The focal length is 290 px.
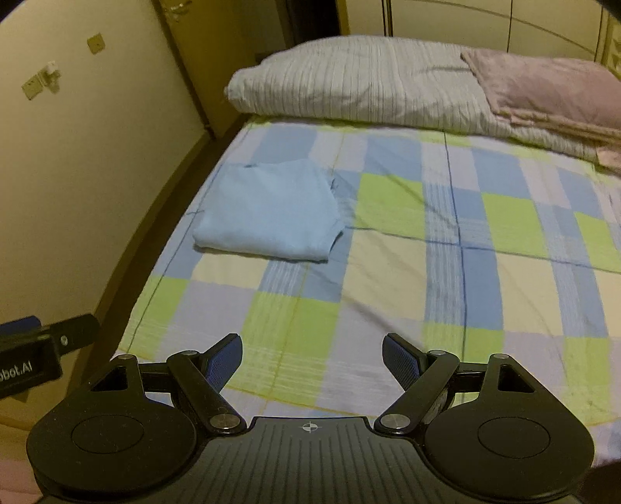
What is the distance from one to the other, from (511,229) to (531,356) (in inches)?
11.54

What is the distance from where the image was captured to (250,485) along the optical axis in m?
0.038

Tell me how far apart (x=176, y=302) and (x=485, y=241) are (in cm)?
64.7

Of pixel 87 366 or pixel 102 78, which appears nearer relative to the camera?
pixel 102 78

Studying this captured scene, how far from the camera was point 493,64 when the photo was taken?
64.1 cm

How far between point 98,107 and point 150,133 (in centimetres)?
46.3

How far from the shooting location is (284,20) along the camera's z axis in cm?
221.6

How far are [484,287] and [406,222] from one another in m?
0.211

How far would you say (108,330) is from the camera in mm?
1368

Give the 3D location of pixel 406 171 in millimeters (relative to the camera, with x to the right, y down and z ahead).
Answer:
(246, -229, 643)

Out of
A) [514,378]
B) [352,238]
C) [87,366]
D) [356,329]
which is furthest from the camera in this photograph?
[87,366]

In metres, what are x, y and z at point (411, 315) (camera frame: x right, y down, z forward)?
(0.182, 0.084, 0.464)

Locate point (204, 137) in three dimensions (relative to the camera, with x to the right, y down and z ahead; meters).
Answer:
(-0.827, -1.057, 2.077)

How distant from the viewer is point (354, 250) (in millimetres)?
547

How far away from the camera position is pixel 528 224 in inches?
20.49

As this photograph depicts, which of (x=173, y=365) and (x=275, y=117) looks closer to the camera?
(x=173, y=365)

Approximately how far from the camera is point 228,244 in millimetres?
565

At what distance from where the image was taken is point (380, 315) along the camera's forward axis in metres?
0.469

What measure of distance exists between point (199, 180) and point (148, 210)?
1.398 feet

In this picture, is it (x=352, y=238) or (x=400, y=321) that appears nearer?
(x=400, y=321)

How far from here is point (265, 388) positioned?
16.57 inches

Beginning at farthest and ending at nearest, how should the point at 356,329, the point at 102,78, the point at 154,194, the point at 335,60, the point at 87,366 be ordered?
the point at 154,194
the point at 87,366
the point at 102,78
the point at 335,60
the point at 356,329

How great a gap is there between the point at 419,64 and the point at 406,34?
1.067 m
